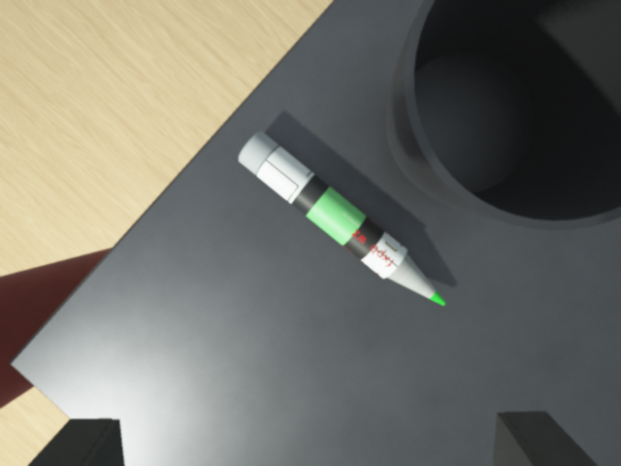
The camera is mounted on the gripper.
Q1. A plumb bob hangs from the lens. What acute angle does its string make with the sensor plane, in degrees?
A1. 84°

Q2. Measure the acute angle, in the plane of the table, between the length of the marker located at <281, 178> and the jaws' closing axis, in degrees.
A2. 40°

